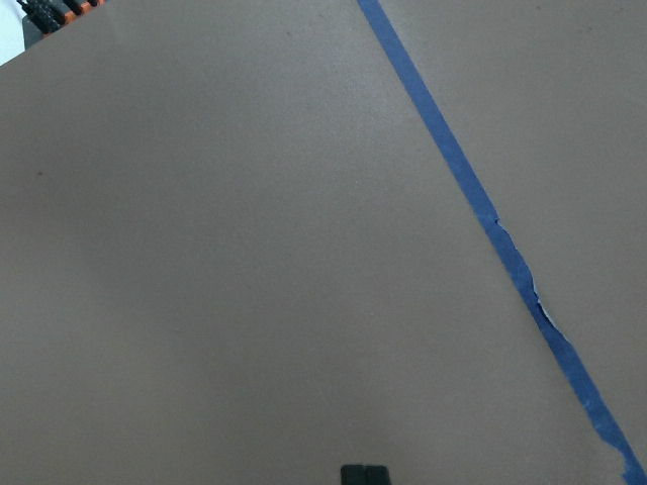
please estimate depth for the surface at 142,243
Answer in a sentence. Relative to the camera, the surface at 142,243 sits at a depth of 10.5 inches.
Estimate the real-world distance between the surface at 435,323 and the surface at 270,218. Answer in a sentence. The distance of the surface at 435,323 from the surface at 270,218 is about 4.1 inches.
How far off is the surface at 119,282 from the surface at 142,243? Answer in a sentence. The estimated distance from the surface at 119,282 to the surface at 142,243 is 1.0 inches.
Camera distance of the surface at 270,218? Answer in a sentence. From where the picture was taken, the surface at 270,218 is about 10.1 inches away.
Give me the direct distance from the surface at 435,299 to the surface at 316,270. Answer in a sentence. The 3D distance between the surface at 435,299 and the surface at 316,270 comes to 2.5 inches.
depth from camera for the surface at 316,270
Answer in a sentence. The surface at 316,270 is at a depth of 9.8 inches.
